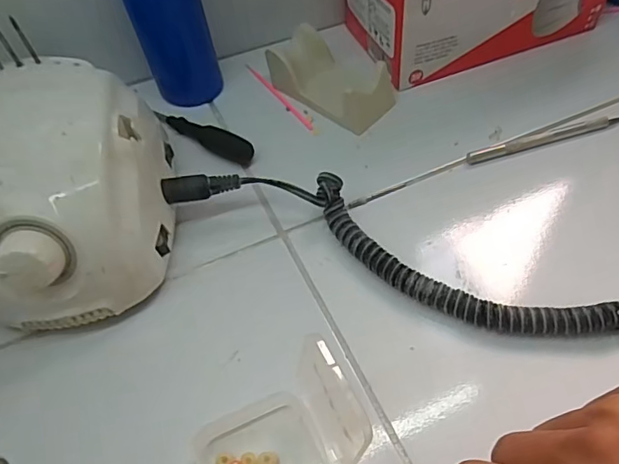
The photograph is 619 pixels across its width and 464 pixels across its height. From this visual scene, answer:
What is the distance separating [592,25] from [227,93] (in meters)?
0.315

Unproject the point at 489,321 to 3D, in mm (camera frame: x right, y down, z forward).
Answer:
(104, 52, 276)

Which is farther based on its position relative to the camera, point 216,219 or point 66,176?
point 216,219

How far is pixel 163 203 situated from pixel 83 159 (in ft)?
0.172

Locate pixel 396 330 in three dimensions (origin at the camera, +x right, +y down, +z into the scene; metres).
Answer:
(0.052, 0.059, 0.289)

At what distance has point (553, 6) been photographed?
0.397 meters

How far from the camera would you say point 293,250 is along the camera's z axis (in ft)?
1.086

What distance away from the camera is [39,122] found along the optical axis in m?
0.292

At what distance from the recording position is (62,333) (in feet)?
1.010

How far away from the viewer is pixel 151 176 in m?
0.322

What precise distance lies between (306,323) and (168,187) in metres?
0.120

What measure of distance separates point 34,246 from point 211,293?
0.093 m

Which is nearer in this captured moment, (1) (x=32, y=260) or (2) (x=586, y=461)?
(2) (x=586, y=461)

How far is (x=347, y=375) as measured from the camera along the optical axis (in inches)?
10.86

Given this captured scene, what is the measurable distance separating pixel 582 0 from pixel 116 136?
36.4 centimetres

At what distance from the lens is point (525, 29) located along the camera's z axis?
1.320ft

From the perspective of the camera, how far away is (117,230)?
288 millimetres

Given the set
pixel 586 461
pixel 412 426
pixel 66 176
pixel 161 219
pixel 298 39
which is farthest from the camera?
pixel 298 39

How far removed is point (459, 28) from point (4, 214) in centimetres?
31.6

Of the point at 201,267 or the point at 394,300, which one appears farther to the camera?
the point at 201,267

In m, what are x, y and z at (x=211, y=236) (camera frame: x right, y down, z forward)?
(-0.061, 0.005, 0.344)

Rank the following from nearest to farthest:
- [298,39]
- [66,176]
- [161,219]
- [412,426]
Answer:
[412,426] → [66,176] → [161,219] → [298,39]

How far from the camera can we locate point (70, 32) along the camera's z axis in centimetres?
45.9
